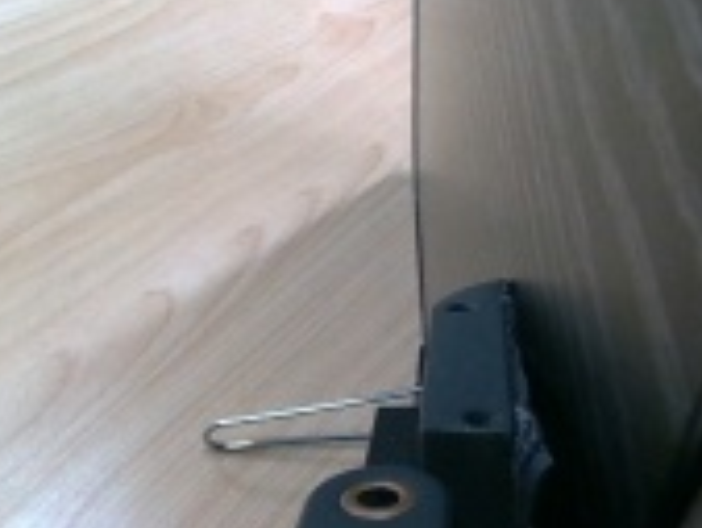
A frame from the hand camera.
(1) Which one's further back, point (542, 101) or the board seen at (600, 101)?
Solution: Point (542, 101).
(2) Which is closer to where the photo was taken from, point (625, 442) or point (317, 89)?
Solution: Point (625, 442).
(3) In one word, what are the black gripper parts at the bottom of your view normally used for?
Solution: Grasping
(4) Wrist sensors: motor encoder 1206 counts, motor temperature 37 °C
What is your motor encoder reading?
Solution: 1206 counts
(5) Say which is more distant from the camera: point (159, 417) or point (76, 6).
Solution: Point (76, 6).
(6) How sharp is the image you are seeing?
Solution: It is rather soft and blurry, with little fine detail.
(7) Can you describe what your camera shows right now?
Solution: A pale surface with a wood-grain pattern fills the left side, and a darker wood-grain panel takes up the right. At the bottom are black gripper parts, one with a metal-rimmed hole, and a thin, bent loop of shiny wire sticks out to the left beside them.
